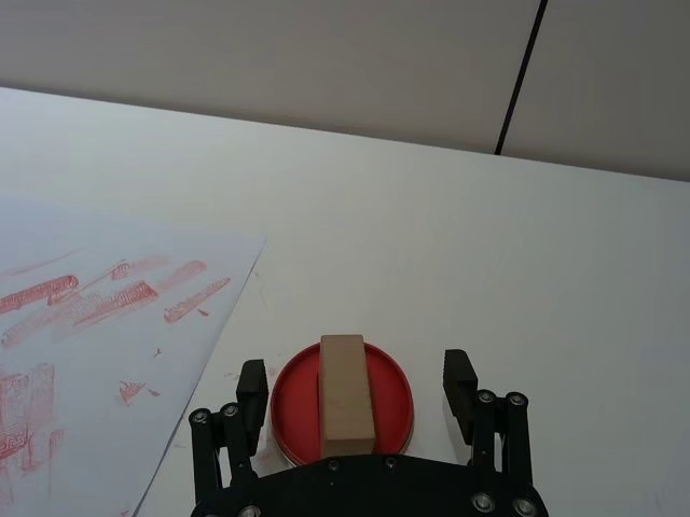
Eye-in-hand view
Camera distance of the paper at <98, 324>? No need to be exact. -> 0.23m
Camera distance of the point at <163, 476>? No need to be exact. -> 0.18m
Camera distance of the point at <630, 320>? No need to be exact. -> 0.24m
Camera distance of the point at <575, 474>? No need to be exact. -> 0.18m
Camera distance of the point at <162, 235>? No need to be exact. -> 0.28m
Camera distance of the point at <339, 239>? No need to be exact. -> 0.28m
